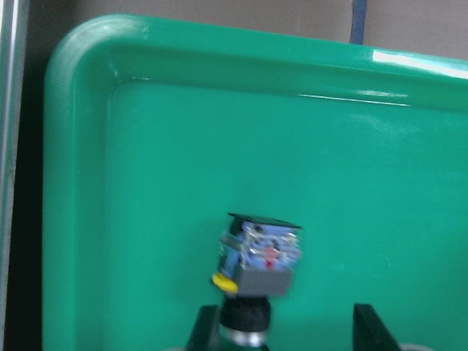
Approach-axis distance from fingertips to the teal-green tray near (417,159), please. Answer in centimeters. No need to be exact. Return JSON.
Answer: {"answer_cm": 10}
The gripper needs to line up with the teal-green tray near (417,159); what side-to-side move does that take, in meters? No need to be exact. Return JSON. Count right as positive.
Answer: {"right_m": 0.10}
